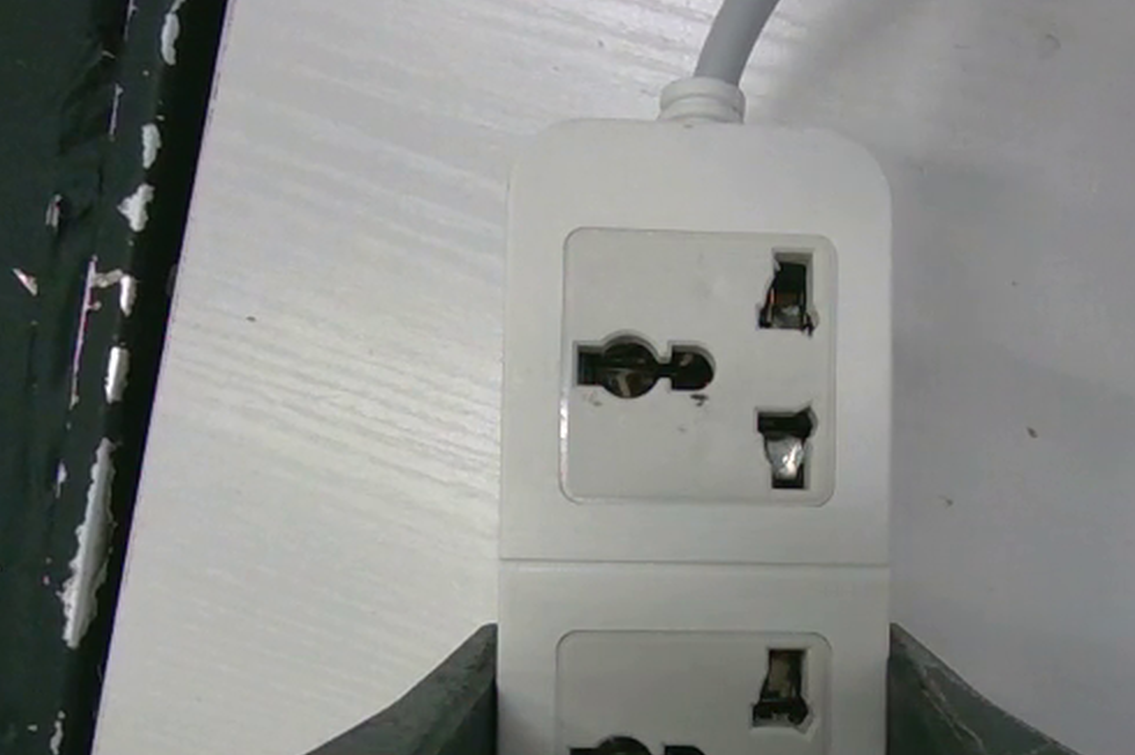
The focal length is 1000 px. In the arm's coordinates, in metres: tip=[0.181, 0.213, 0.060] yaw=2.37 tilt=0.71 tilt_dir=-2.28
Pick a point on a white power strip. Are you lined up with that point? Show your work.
White power strip: at (698, 304)
Spot straight below the gripper: (693, 641)
Error right in the picture ≈ 0.002 m
Error up in the picture ≈ 0.048 m
Picture right, in the arm's axes = (cos(yaw), sin(yaw)) = (cos(2.37), sin(2.37)) = (-0.717, 0.697)
Picture up, in the arm's axes = (-sin(yaw), cos(yaw)) = (-0.697, -0.717)
Move = error right × picture right + error up × picture up = 0.002 × (-0.717, 0.697) + 0.048 × (-0.697, -0.717) = (-0.035, -0.033) m
Target = tip + move = (0.181, 0.213) + (-0.035, -0.033) = (0.146, 0.180) m
Length of the move = √((-0.035)² + (-0.033)²) = 0.048 m
Lined up (within 0.02 m)? 0.048 ≥ 0.02, so no
